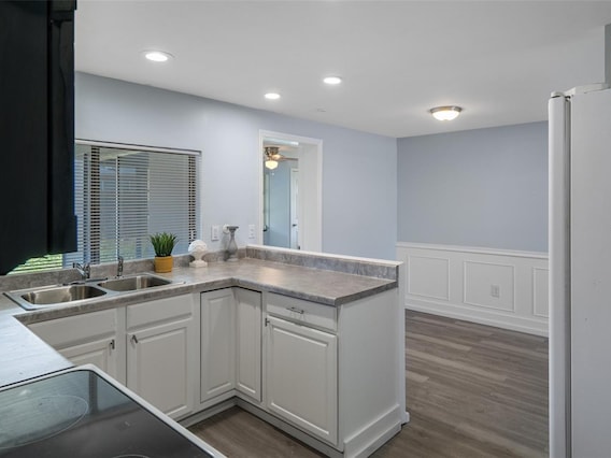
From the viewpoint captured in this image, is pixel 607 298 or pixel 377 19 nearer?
pixel 607 298

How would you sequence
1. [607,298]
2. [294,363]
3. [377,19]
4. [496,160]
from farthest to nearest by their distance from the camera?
1. [496,160]
2. [294,363]
3. [377,19]
4. [607,298]

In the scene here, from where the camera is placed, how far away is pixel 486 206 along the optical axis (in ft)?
15.2

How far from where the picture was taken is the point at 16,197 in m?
0.36

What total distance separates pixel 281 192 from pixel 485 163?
338cm

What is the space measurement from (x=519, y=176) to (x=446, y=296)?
5.22ft

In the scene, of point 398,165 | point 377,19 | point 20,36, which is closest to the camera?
point 20,36

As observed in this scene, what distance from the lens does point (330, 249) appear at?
4385 millimetres

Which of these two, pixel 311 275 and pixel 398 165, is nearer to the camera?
pixel 311 275

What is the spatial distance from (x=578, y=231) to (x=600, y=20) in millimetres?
1174

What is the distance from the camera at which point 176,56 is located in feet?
7.64

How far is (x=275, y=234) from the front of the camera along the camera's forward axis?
6957 millimetres

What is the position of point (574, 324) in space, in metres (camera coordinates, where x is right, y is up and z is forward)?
(0.96, -0.34, 1.43)

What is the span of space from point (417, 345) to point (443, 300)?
1.24 m

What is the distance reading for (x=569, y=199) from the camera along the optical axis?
145 cm

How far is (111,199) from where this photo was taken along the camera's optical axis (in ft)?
9.06

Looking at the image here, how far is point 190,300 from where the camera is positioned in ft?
7.96

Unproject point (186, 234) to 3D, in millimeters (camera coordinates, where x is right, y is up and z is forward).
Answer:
(-940, -47, 3207)

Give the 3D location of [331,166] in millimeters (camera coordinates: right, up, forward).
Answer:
(286, 684, 4388)

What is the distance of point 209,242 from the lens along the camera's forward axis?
129 inches

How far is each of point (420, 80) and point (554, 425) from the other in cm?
217

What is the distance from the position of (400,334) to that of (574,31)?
185 centimetres

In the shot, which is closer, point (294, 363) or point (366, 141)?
point (294, 363)
